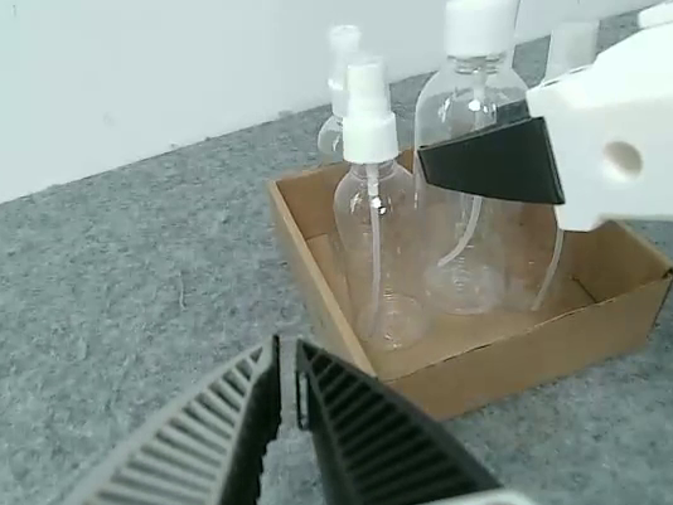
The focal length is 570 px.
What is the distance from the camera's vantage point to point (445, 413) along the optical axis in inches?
10.32

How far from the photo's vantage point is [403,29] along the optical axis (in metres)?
0.509

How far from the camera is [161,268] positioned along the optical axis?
1.195ft

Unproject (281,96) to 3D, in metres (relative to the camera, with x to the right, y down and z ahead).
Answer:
(-0.047, -0.135, 0.492)

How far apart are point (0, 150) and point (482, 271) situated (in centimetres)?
35.4

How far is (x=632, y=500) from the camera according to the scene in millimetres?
234

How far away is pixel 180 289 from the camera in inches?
13.68

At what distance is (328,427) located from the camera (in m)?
0.100

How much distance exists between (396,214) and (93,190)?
0.937ft

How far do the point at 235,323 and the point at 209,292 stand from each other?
1.25 inches

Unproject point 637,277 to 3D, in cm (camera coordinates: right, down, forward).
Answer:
(14.6, 1.2, 27.7)

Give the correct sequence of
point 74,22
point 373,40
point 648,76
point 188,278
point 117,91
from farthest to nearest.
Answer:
point 373,40
point 117,91
point 74,22
point 188,278
point 648,76

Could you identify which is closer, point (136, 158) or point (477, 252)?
point (477, 252)

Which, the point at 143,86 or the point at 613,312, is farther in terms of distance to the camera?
the point at 143,86

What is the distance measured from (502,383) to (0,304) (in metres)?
0.299

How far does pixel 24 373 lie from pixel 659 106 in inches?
12.55

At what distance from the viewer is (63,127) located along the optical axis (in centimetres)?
42.8

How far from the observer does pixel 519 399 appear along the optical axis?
0.894ft

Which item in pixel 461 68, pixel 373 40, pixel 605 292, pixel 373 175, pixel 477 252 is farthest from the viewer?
pixel 373 40

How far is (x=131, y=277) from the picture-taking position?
360mm

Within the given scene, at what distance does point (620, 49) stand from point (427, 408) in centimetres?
16.6

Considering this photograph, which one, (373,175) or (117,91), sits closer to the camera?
(373,175)

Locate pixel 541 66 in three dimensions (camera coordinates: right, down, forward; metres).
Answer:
(0.192, -0.175, 0.534)
